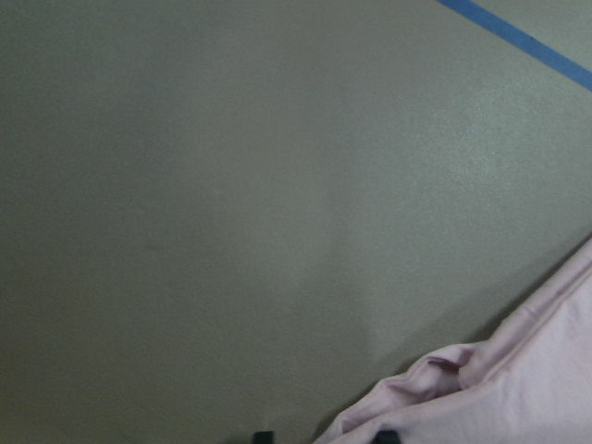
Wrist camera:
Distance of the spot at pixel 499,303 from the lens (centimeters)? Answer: 18.4 centimeters.
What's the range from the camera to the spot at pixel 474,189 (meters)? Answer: 0.191 meters.
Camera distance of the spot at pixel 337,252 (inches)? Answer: 6.9 inches.
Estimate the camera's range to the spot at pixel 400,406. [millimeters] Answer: 167 millimeters.
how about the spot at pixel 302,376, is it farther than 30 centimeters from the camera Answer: Nope.
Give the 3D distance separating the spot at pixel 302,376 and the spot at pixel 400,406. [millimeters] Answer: 40 millimeters.
